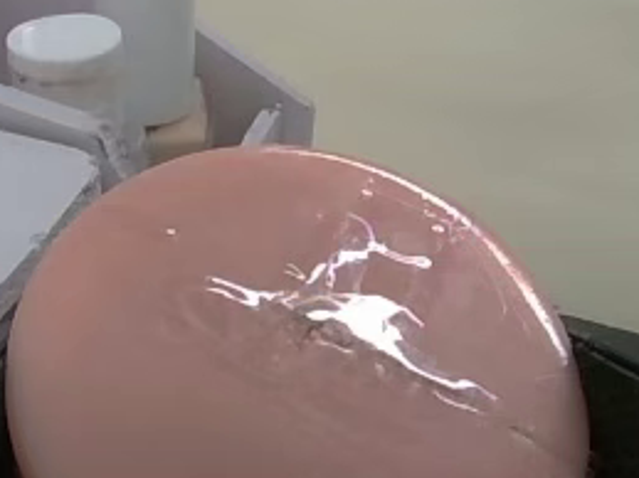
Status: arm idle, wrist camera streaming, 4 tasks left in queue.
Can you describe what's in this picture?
A large, shiny, pinkish rounded surface fills the lower part of the view, with white containers and a grey structure at the upper left and a plain pale yellowish background.
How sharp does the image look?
Soft and slightly blurry
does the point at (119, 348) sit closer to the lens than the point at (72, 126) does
Yes.
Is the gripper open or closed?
I can't tell, because no gripper jaws can be clearly made out in the photo.
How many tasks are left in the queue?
There are 4 tasks left in the queue.
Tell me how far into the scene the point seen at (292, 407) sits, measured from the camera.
Roughly 8.4 cm.
